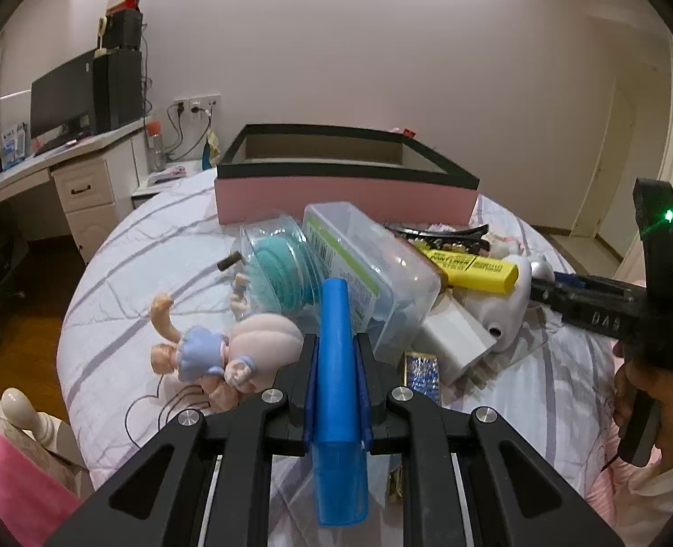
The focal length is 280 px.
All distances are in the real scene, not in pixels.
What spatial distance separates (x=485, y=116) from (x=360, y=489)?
1.969 metres

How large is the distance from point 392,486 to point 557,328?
19.2 cm

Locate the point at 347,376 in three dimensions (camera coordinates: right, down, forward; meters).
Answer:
(0.004, 0.035, 0.090)

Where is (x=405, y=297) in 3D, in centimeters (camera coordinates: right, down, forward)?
(3.0, 1.0, 11.6)

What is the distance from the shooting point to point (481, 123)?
142.5 centimetres

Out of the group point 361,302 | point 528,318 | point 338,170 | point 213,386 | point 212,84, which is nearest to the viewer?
point 213,386

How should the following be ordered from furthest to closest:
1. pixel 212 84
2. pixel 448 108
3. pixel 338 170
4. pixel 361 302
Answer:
pixel 448 108, pixel 212 84, pixel 338 170, pixel 361 302

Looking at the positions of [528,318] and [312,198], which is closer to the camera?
[528,318]

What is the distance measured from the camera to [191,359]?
0.103 m

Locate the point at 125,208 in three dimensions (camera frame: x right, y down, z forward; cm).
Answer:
(-86.0, -26.2, 85.7)

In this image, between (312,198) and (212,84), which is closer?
(312,198)

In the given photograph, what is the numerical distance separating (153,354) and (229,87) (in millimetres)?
1398

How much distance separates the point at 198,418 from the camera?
60 mm

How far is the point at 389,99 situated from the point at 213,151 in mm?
950

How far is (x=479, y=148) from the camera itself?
1542mm

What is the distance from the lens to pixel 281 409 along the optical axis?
0.070 meters

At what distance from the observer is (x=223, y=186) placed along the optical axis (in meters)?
0.225

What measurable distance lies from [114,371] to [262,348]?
0.097 m

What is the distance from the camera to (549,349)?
158mm

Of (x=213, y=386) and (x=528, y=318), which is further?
(x=528, y=318)

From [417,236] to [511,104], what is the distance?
6.442ft

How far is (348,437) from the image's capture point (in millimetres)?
72

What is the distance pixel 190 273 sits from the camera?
183mm
